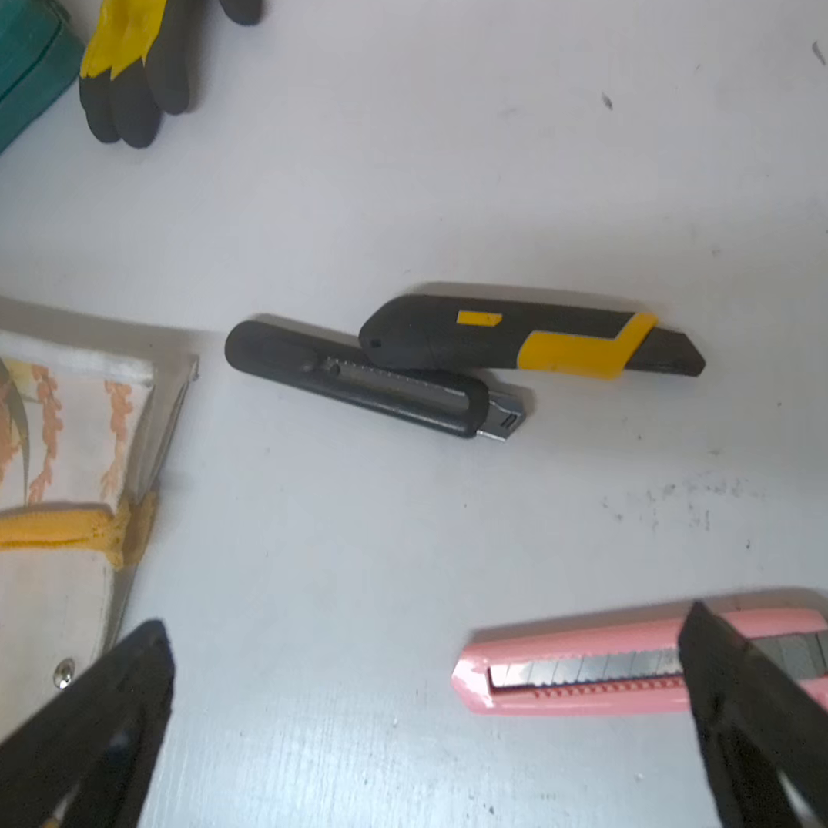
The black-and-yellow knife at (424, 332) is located 15.9 centimeters from the end effector's fingertips.
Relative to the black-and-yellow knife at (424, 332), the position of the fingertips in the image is lower.
